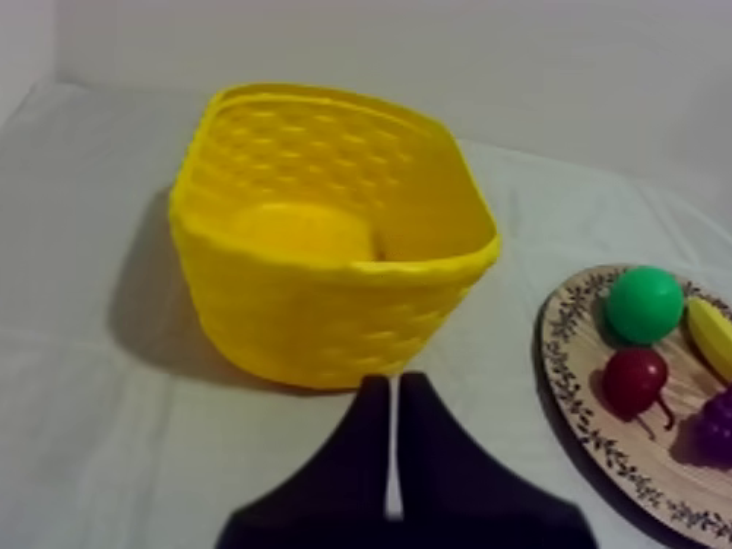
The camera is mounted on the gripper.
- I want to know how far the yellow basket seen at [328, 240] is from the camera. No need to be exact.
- About 48 cm
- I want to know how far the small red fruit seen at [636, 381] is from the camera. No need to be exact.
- About 36 cm
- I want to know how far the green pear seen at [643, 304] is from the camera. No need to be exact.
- About 42 cm
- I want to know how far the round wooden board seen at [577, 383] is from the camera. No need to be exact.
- About 39 cm
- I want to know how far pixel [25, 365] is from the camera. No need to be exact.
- About 31 cm
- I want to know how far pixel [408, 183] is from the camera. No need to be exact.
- About 48 cm
